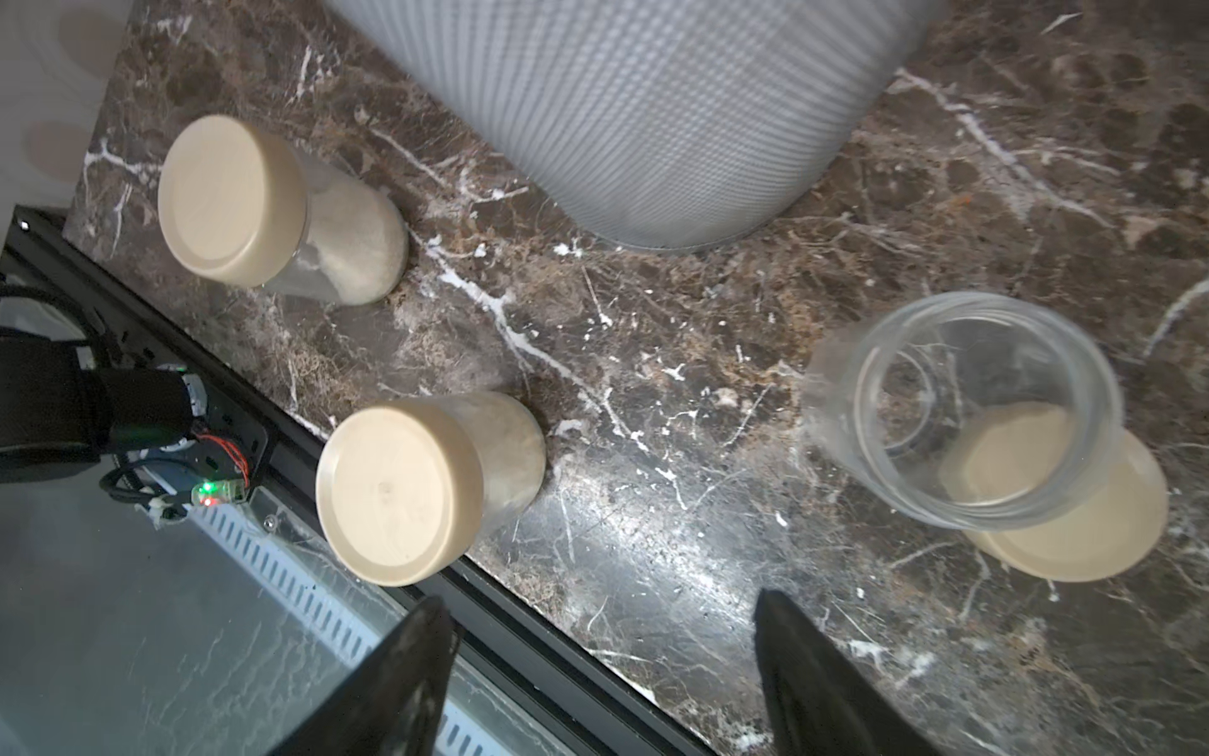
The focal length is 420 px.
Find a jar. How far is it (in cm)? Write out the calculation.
Location: (266, 218)
Endpoints: (260, 285), (304, 153)
Size in pixels = sqrt((304 - 260)^2 + (285 - 153)^2) = 139 px
Actual size: about 7.5 cm
Depth = focal length * actual size / size in pixels = 420 * 7.5 / 139 = 22.7 cm
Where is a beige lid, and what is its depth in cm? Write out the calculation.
Location: (233, 190)
Endpoints: (160, 183), (305, 219)
Size in pixels = sqrt((305 - 160)^2 + (219 - 183)^2) = 149 px
Actual size: about 8.3 cm
Depth = focal length * actual size / size in pixels = 420 * 8.3 / 149 = 23.4 cm
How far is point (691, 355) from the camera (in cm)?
27.3
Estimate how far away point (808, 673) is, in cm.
7.2
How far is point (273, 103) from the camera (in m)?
0.36
